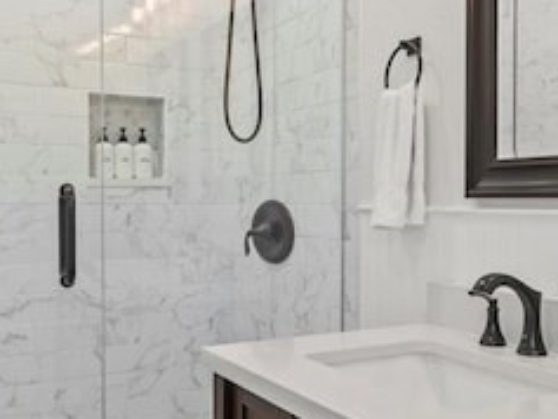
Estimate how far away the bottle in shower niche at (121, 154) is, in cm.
252.5
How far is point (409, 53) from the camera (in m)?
1.868
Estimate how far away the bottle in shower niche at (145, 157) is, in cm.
257.0
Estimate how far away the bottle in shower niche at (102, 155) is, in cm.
247.7
